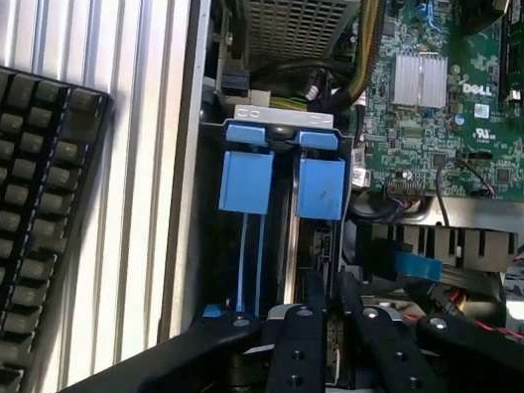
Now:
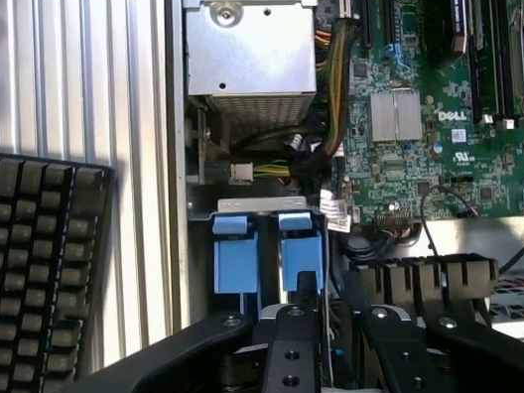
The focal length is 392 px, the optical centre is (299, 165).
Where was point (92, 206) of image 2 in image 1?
[84, 134]
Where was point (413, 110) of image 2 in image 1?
[438, 77]
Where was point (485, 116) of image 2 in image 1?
[513, 92]
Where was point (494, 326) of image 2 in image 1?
[508, 303]
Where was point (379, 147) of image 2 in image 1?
[398, 110]
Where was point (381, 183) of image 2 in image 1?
[396, 149]
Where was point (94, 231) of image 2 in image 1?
[83, 160]
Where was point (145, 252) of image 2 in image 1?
[134, 193]
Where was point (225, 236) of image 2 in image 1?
[239, 146]
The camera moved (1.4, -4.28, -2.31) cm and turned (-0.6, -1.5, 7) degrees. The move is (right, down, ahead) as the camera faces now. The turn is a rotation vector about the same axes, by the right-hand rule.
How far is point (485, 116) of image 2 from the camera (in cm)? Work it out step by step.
In image 1: (513, 92)
Lens distortion: small
Corrected for the turn = (513, 92) rotated by (0.6, 1.5, -7) degrees = (516, 60)
Disparity in y = 60 − 116 = -56 px
Pixels from centre = 60 − 165 = -105 px
Depth = (focal length × move down − pixels from centre × move ahead) / disparity = (392 × (-4.28) − (-105) × (-2.31)) / (-56) = (-1677.76 − 242.55) / (-56) = -1920.31 / (-56) = 34.3 cm
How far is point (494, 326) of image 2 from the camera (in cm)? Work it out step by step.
In image 1: (508, 303)
Lens distortion: small
Corrected for the turn = (508, 303) rotated by (0.6, 1.5, -7) degrees = (536, 273)
Disparity in y = 273 − 326 = -53 px
Pixels from centre = 273 − 165 = 108 px
Depth = (focal length × move down − pixels from centre × move ahead) / disparity = (392 × (-4.28) − 108 × (-2.31)) / (-53) = (-1677.76 − (-249.48)) / (-53) = -1428.28 / (-53) = 26.9 cm
